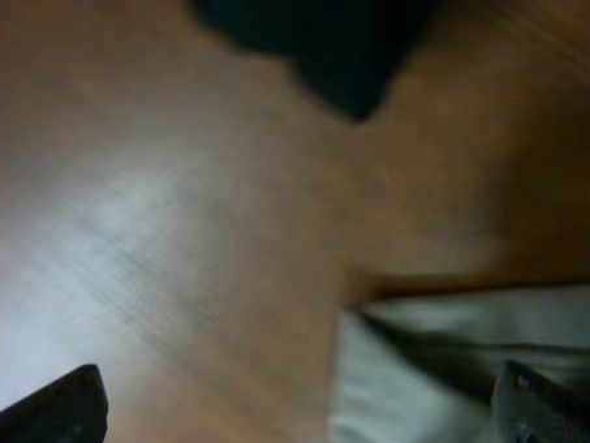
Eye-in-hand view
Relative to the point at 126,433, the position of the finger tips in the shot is higher.
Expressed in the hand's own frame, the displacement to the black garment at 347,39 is 1 centimetre right, 7 centimetres up and 5 centimetres forward.
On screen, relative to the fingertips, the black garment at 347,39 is higher.
